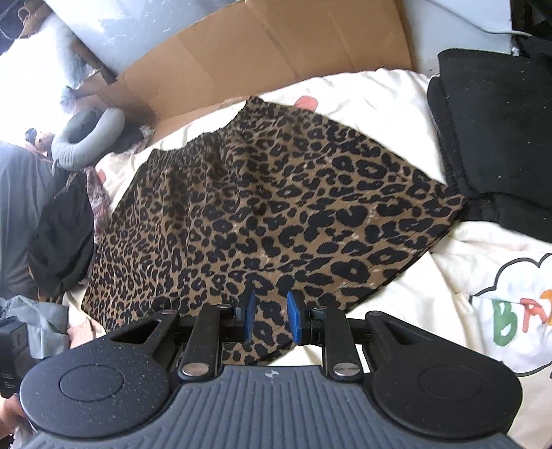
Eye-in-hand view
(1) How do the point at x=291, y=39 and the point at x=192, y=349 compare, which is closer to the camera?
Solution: point at x=192, y=349
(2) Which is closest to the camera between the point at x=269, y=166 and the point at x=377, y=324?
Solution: point at x=377, y=324
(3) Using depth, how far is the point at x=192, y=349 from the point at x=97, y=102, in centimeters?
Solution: 99.5
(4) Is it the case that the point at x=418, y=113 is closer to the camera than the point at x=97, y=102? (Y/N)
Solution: Y
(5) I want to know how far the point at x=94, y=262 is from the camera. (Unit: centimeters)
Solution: 49.7
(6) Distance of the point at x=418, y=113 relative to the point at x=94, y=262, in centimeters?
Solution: 67.3
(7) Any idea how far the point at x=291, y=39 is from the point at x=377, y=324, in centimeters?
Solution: 50.4
